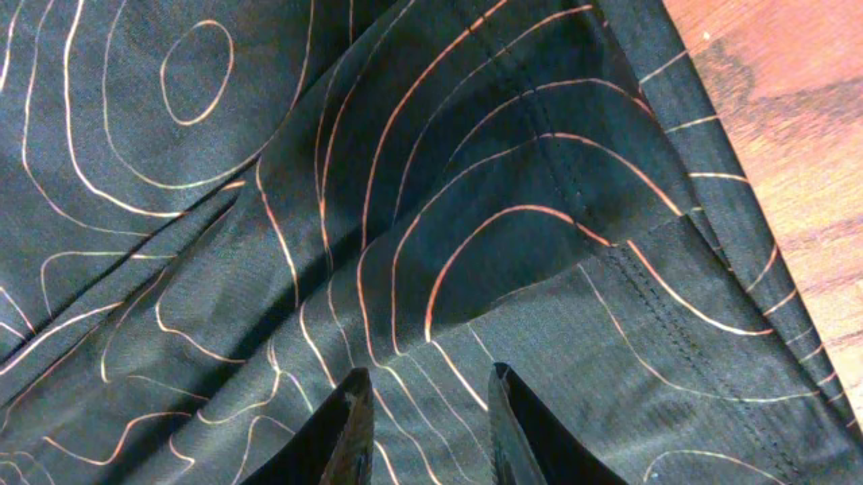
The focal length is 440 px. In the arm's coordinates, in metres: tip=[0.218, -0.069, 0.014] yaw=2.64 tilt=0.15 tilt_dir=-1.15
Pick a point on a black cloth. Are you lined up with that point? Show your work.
Black cloth: pixel (414, 189)
Where the gripper would land: (435, 351)
Offset right in the image ≈ -0.006 m
Offset up in the image ≈ 0.040 m
Image right, in the arm's axes = (cos(yaw), sin(yaw)) = (cos(2.64), sin(2.64)) = (-0.877, 0.481)
Image up, in the arm's axes = (-sin(yaw), cos(yaw)) = (-0.481, -0.877)
Move = offset right · image right + offset up · image up = -0.006 · (-0.877, 0.481) + 0.040 · (-0.481, -0.877) = (-0.014, -0.038) m
Target = tip + move = (0.218, -0.069) + (-0.014, -0.038) = (0.204, -0.107) m
Length of the move = √((-0.014)² + (-0.038)²) = 0.040 m
Lined up (within 0.02 m)? 0.040 ≥ 0.02, so no
